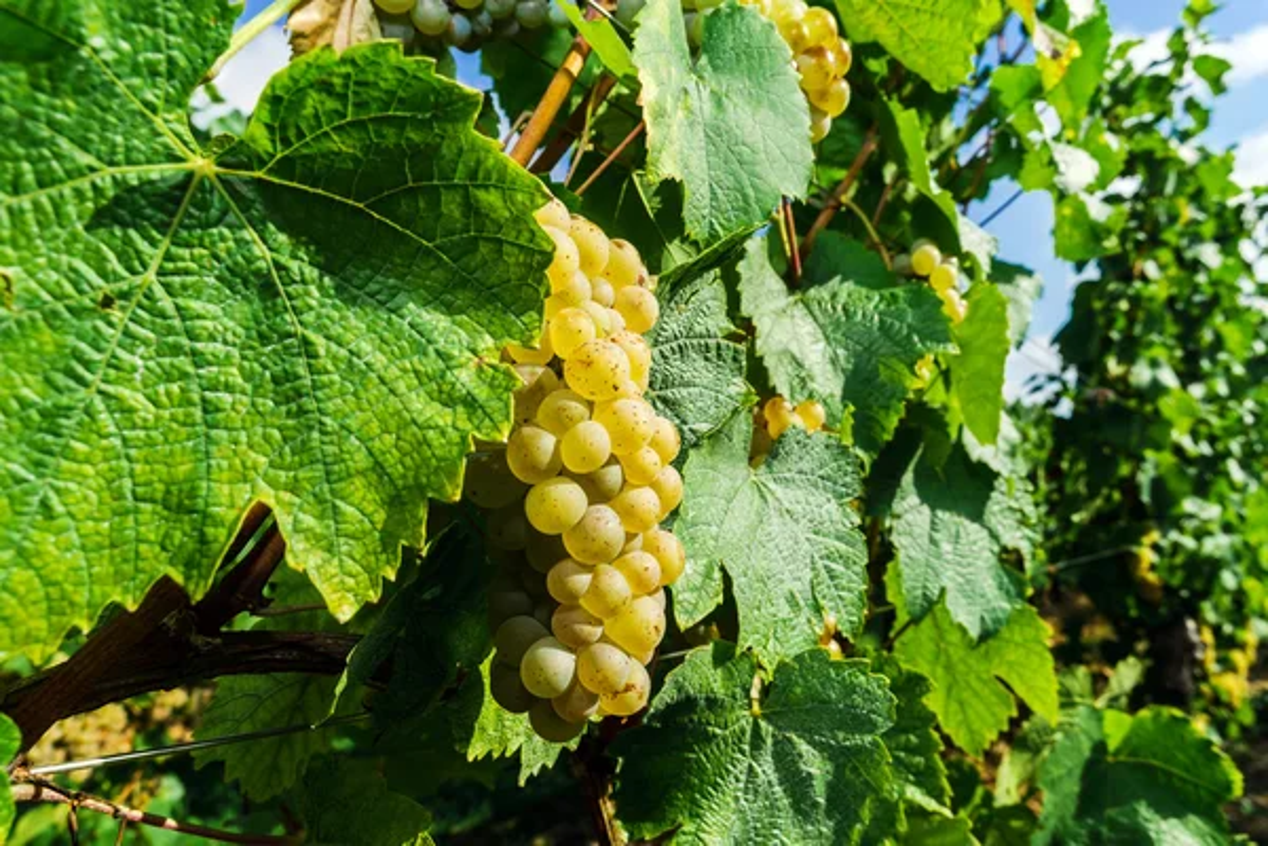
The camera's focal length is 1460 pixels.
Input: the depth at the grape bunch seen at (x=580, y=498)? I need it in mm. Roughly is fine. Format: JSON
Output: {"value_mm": 405}
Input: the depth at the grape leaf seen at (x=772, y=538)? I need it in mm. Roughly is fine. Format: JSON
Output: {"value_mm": 503}
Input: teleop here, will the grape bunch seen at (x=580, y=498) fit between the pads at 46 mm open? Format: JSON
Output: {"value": false}
